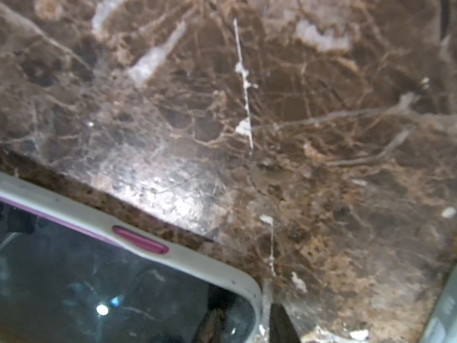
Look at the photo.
[request] The phone located at [22, 267]: how far in front of the fingers, along the direction the hand points, in mm?
[reply] Approximately 12 mm.
[request] Sideways distance, fingertips to the phone located at [22, 267], in mm?
[reply] Something like 86 mm to the left.
[request] you need to point at the phone located at [22, 267] - up or down in your camera picture?
[reply] Nudge it up.
